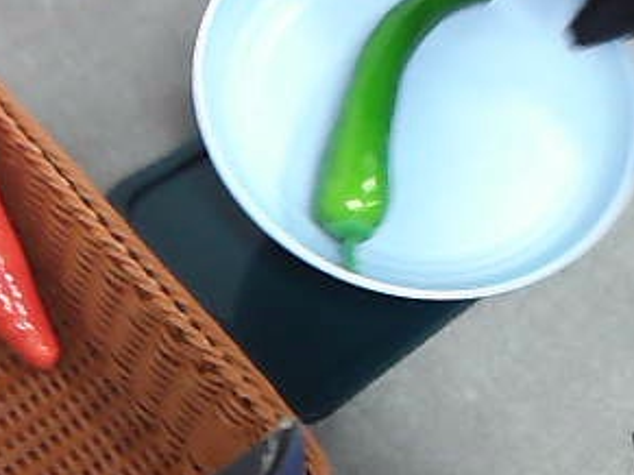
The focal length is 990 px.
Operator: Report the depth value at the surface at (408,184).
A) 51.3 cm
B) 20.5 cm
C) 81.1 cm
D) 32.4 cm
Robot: A
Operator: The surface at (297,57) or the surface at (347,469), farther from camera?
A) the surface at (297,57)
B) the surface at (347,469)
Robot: A
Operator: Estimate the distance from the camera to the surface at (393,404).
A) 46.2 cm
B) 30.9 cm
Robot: A
